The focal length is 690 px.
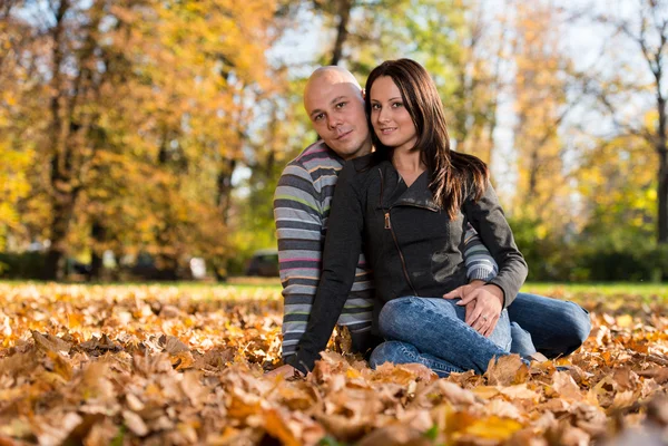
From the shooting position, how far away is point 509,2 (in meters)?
23.7

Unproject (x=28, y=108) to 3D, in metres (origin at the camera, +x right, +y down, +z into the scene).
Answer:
(-5.74, -2.14, 13.04)

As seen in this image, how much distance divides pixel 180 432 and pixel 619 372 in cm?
177

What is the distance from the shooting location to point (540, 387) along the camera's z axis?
8.25 ft

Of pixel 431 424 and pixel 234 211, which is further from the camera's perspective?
pixel 234 211

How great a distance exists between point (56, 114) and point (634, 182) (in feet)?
66.4

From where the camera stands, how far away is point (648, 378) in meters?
2.85

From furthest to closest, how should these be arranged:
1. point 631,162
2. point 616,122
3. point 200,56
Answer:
point 631,162 > point 616,122 > point 200,56

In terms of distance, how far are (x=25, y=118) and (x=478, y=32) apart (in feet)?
52.3

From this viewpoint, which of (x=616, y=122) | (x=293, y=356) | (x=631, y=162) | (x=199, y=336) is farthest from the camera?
(x=631, y=162)

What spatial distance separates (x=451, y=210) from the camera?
10.2 feet

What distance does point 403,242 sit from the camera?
3.08 m

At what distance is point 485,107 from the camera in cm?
2120

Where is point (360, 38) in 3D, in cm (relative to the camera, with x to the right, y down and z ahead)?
(61, -430, 1617)

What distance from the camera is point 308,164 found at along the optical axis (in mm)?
3385

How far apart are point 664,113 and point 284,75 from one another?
10245 millimetres

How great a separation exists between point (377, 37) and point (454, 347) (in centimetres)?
1485

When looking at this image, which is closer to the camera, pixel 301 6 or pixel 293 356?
pixel 293 356

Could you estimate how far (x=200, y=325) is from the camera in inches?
185

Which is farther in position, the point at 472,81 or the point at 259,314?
the point at 472,81

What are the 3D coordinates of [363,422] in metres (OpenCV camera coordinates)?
(0.07, 0.49, 1.71)

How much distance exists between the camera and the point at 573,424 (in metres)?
2.02

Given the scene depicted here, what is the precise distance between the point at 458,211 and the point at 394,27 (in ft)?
50.5
